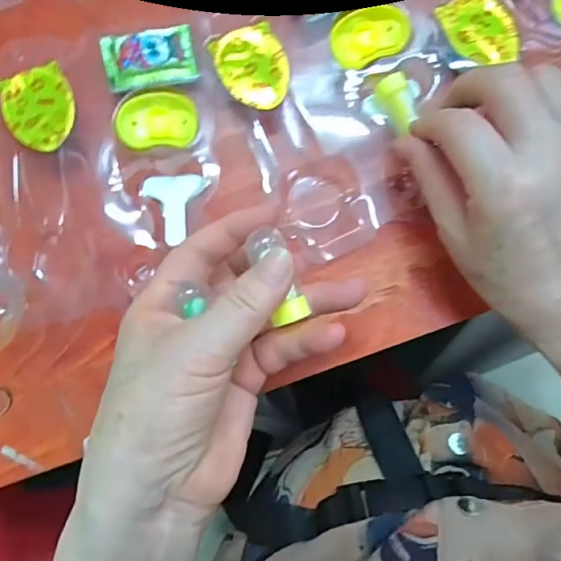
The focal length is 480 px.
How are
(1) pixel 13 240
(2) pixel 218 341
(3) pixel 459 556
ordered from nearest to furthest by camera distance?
(2) pixel 218 341
(3) pixel 459 556
(1) pixel 13 240

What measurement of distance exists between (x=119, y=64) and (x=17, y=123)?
6.8 centimetres

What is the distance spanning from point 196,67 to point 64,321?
0.568 feet

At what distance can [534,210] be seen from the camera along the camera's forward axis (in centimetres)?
20.9

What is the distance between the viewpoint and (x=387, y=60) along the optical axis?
288mm

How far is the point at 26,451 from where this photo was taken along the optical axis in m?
0.28

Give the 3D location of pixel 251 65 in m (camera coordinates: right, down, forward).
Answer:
(-0.017, -0.126, 0.283)

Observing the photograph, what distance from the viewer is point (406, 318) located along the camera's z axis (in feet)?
0.95

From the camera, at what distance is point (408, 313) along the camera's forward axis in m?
0.29

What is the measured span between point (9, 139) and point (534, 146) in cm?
27.5

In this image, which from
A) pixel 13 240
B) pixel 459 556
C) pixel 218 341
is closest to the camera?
pixel 218 341

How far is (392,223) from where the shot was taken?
0.29 meters

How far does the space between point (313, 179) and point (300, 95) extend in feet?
0.19

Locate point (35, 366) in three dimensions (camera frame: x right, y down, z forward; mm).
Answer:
(-146, 52, 288)

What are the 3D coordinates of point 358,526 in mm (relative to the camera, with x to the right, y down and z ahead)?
(40, 127, 251)

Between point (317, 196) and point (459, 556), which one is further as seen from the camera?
point (317, 196)

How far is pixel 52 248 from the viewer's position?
0.29 metres

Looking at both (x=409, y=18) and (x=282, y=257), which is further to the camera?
(x=409, y=18)

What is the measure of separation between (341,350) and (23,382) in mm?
190

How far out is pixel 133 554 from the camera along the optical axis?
0.19 metres

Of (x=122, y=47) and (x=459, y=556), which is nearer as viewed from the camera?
(x=459, y=556)

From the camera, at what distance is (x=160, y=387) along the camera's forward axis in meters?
0.18

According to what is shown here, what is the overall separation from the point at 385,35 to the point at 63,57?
0.19 m
